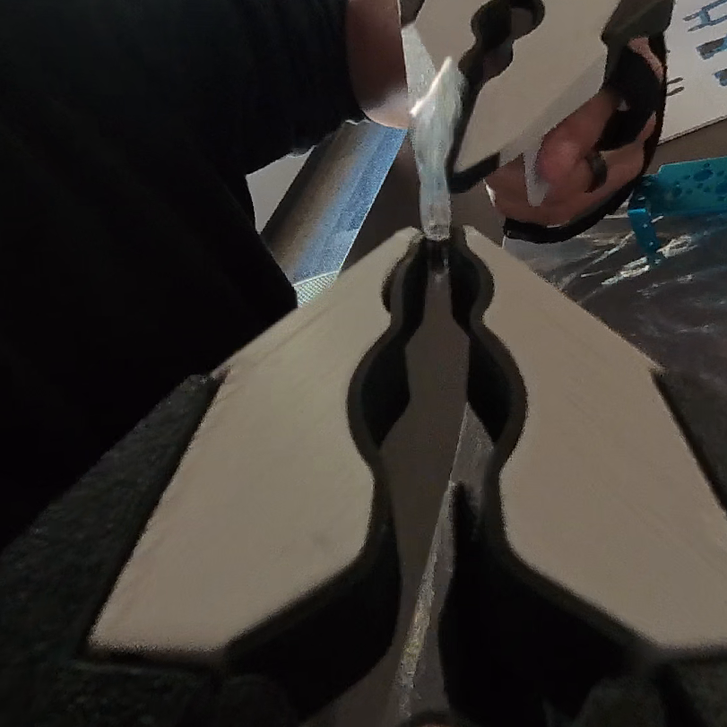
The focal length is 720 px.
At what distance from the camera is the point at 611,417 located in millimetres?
86

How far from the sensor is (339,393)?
9.3cm

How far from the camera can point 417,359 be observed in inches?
13.41

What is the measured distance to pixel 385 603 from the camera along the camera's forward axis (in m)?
0.079

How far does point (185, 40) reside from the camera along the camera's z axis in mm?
424

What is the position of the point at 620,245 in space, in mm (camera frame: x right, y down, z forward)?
(121, -57, 321)

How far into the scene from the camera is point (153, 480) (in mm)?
84

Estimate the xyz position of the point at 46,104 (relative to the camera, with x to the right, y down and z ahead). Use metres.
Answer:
(-0.152, -0.130, 0.364)

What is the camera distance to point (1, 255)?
34.0 cm

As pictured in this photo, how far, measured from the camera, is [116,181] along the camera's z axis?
381 mm

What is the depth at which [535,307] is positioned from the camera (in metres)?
0.105

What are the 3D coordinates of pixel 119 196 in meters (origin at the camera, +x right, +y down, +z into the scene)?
(-0.122, -0.089, 0.382)
